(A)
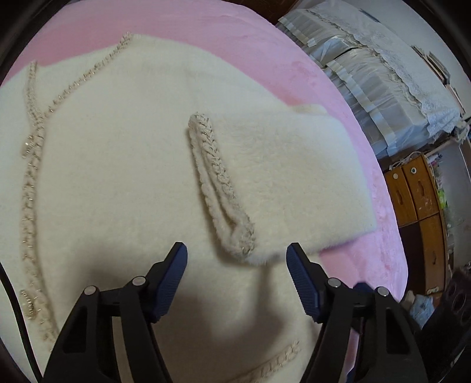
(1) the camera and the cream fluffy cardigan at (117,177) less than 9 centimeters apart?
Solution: no
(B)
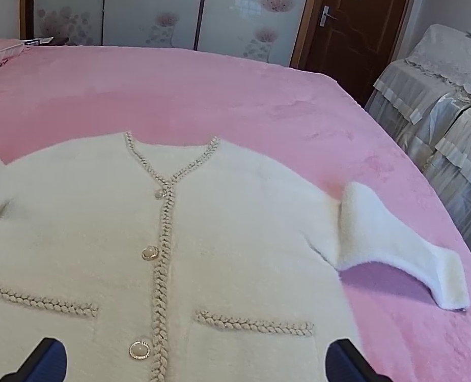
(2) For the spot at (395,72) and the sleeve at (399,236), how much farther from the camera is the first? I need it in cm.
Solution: 126.6
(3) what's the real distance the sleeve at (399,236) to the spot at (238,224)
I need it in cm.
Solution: 29.4
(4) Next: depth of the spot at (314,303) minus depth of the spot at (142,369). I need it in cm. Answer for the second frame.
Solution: 11.9
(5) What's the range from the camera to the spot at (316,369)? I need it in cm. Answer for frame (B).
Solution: 30.4
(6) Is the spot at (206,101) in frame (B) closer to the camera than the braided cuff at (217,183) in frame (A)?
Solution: no
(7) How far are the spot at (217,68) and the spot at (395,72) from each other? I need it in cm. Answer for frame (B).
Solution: 127.0
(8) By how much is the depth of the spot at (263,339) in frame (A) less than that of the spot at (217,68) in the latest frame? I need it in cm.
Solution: 112.5
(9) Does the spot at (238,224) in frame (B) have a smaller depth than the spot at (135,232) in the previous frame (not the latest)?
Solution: no
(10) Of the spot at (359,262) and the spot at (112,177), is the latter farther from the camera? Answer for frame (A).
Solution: no
